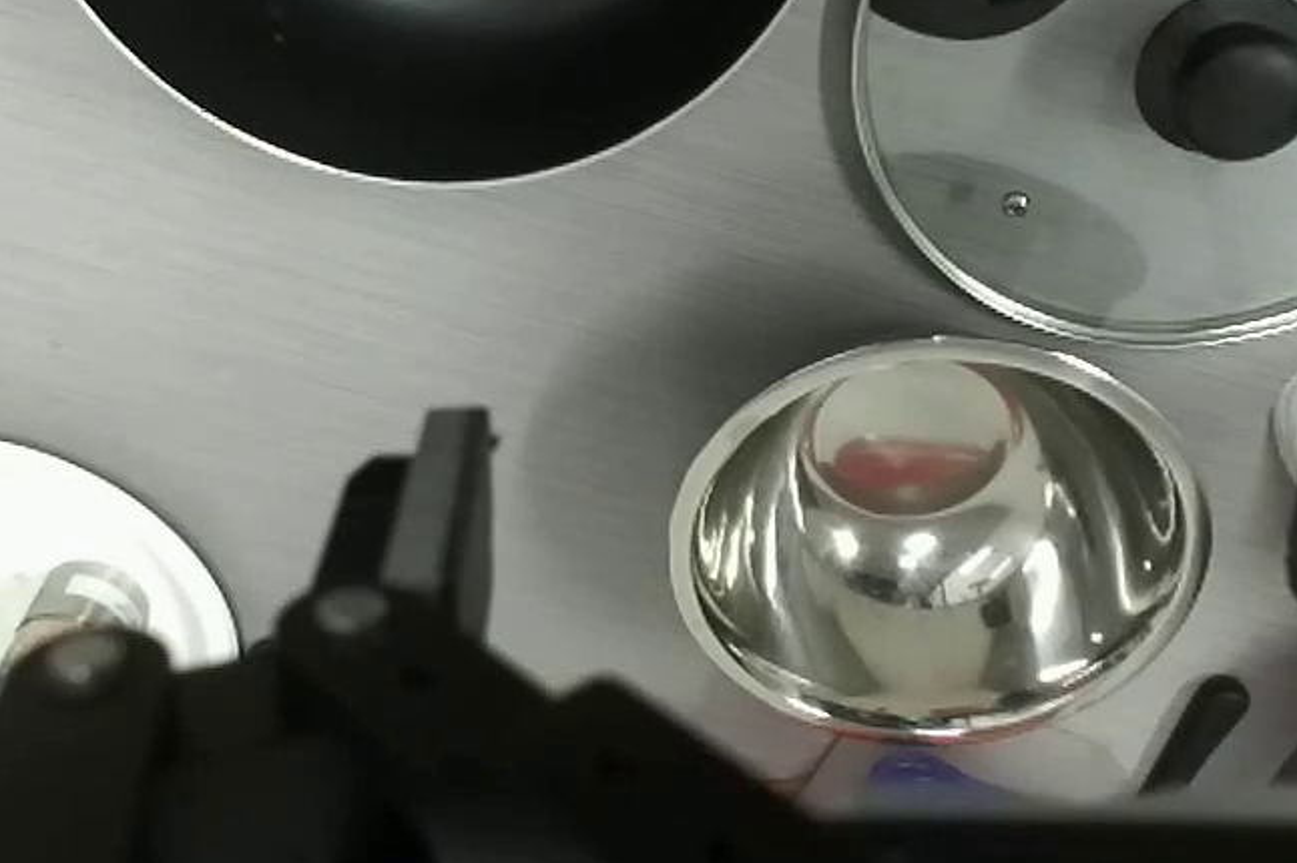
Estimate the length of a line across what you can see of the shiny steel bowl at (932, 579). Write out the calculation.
Physical size: about 19.7 cm
Opposite edges: (670, 587), (1198, 494)
Size in pixels = sqrt((1198 - 670)^2 + (587 - 494)^2) = 536 px
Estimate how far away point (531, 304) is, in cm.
59.9
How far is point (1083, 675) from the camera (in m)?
0.58
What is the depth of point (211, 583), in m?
0.67
